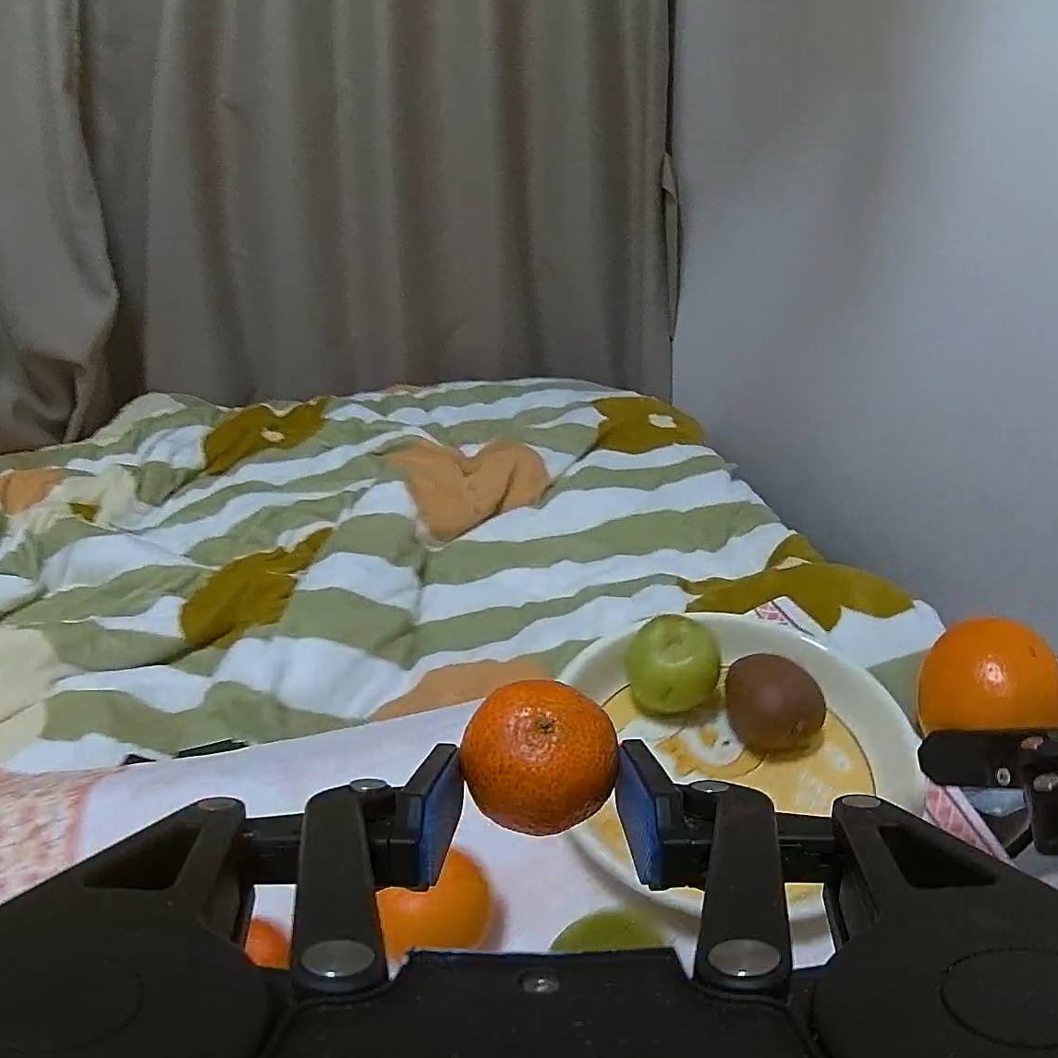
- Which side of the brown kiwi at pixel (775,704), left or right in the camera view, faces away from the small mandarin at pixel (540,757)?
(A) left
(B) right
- (B)
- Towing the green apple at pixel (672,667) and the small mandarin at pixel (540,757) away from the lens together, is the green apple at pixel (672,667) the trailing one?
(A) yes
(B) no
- (B)
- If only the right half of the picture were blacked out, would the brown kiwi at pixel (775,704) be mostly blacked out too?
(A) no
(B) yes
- (B)
